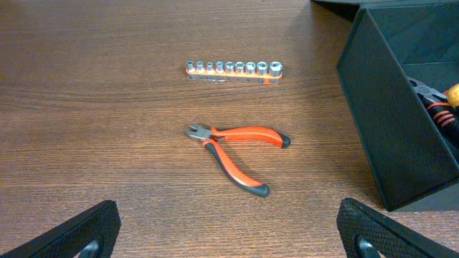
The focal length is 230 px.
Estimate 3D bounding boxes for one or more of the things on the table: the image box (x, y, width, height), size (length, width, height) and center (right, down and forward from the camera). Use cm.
socket set on rail: [186, 61, 97, 23], [11.8, 3.0, 2.2], [0.6, -7.5, 29.5] cm

